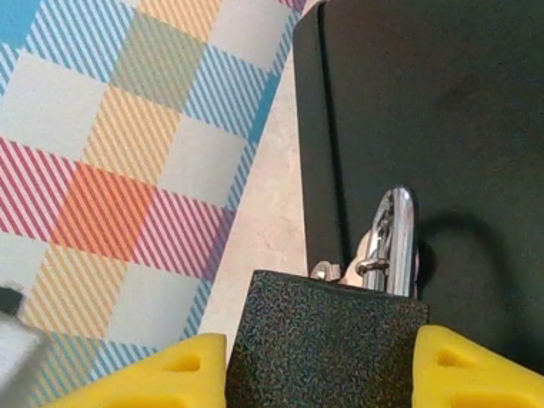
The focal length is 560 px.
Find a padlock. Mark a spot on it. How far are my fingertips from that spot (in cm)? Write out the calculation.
Where the fingertips would meet: at (317, 365), depth: about 9.3 cm
Padlock: at (316, 360), depth: about 8.7 cm
Ahead = object depth - fingertip depth = 8.7 - 9.3 = -0.6 cm
Right of the fingertips: about 0.0 cm
Down from the fingertips: about -0.3 cm
Total distance = sqrt(ahead^2 + right^2 + down^2) = sqrt((-0.6)^2 + 0.0^2 + (-0.3)^2) = 0.7 cm
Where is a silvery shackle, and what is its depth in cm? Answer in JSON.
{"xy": [390, 231], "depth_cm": 11.3}
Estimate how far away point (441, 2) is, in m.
0.151
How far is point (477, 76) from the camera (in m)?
0.131
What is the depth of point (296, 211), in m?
0.511
